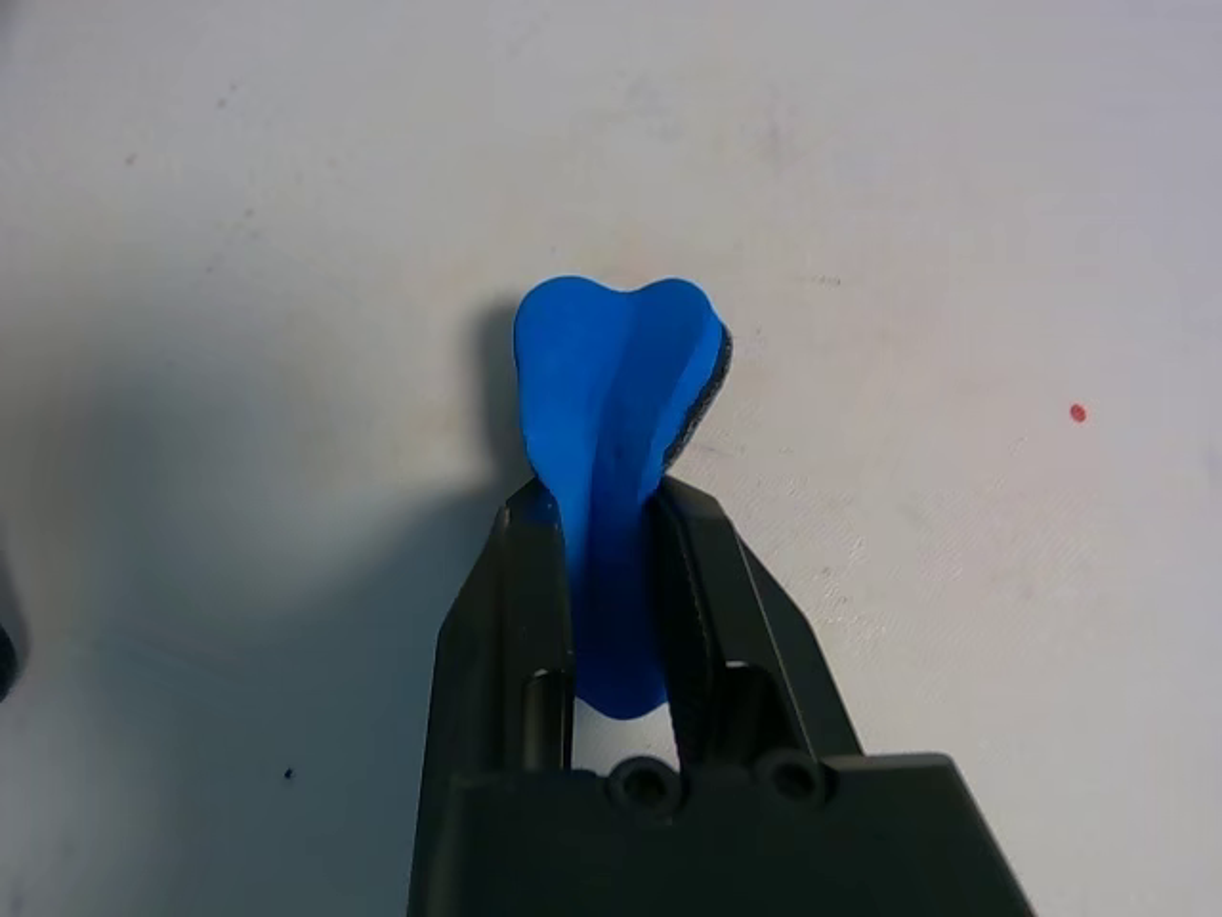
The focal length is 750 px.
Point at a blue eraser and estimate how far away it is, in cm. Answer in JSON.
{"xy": [615, 409], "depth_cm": 12.9}
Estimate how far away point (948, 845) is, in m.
0.063
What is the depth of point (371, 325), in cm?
15.9
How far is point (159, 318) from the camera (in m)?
0.158
